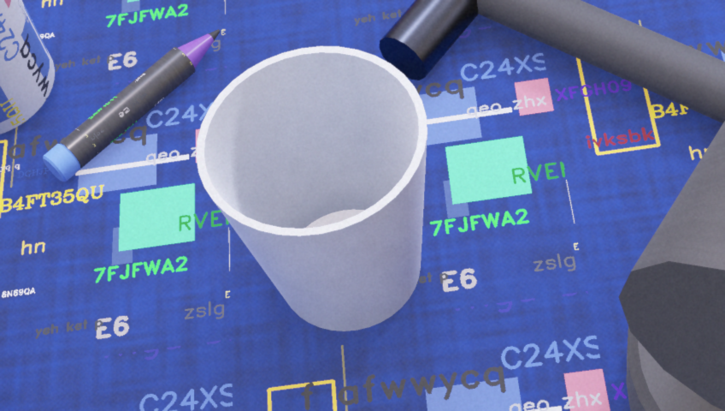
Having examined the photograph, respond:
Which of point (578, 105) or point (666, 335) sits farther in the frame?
point (578, 105)

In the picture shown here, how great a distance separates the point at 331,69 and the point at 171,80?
0.135 meters

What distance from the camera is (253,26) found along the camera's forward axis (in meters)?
0.683

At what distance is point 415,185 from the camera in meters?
0.512

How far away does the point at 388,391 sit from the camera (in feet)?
1.842

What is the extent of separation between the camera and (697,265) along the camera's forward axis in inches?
16.04

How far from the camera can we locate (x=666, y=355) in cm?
46.3

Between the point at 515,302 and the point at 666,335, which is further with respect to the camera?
the point at 515,302

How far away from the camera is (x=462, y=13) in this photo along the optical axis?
64.3cm

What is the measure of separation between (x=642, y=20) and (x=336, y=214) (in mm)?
173

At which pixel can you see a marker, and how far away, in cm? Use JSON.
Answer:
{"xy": [126, 108], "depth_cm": 64.7}

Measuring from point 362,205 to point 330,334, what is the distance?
6.1 cm

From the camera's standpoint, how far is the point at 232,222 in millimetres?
513

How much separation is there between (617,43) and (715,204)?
0.205 metres

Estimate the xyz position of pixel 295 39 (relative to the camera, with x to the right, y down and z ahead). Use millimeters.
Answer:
(-33, -80, 674)

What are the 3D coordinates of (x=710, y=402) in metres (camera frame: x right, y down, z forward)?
(0.118, 0.067, 0.471)

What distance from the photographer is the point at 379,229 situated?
508 mm

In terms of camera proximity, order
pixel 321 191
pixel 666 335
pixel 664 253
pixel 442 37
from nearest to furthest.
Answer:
pixel 664 253 < pixel 666 335 < pixel 321 191 < pixel 442 37
